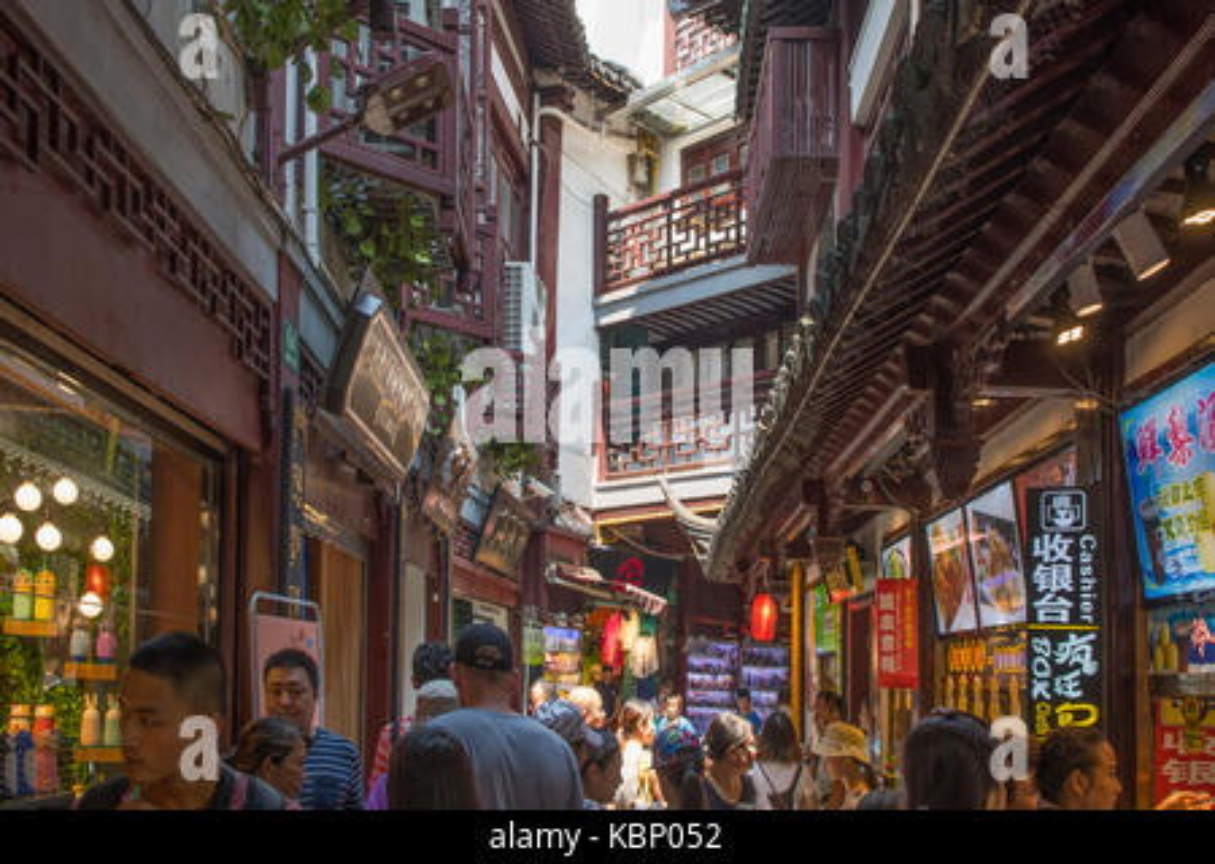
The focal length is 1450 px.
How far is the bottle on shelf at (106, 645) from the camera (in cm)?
606.8
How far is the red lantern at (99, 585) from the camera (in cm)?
607.0
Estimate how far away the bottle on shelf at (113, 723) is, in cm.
600.4
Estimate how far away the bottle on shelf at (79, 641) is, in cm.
576.8
